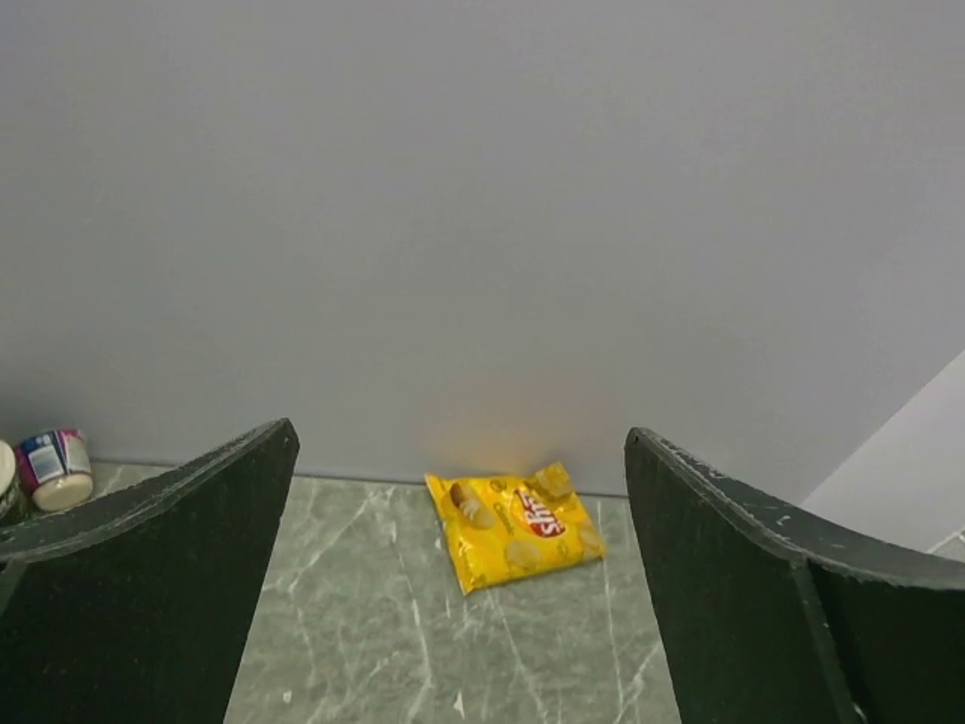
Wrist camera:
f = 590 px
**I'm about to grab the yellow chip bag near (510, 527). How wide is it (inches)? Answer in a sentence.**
The yellow chip bag near (510, 527) has a width of 5.7 inches.

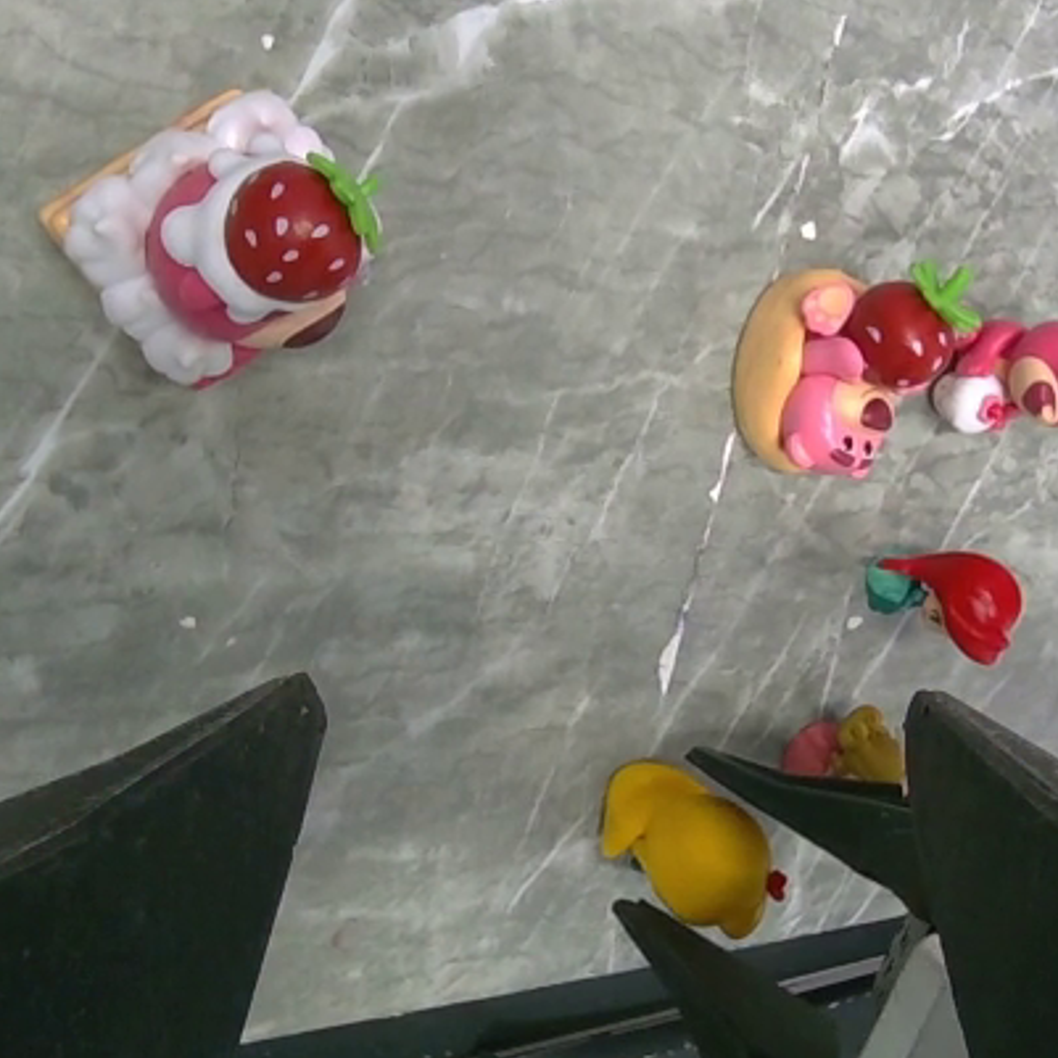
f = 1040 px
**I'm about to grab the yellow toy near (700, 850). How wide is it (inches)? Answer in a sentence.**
The yellow toy near (700, 850) has a width of 1.3 inches.

